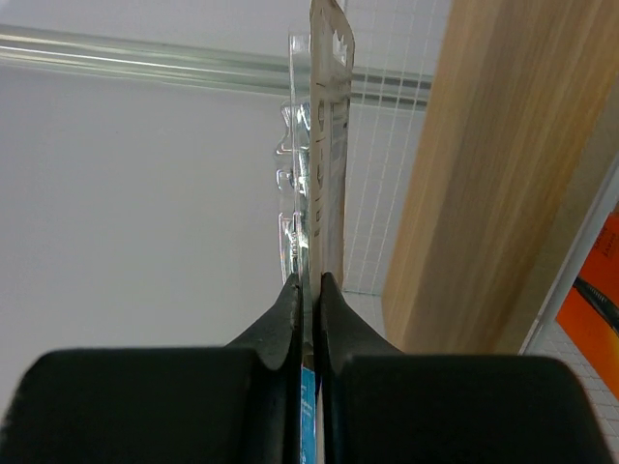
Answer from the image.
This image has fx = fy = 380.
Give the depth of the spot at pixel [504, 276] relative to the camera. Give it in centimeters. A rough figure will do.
14 cm
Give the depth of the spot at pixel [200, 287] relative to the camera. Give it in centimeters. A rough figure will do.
42 cm
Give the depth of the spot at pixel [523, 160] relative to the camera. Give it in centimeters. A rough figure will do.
13 cm
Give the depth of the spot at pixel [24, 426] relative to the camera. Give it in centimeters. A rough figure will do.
3 cm
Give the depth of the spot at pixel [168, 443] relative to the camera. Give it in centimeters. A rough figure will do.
3 cm
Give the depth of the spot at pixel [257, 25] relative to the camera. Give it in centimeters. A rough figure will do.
43 cm
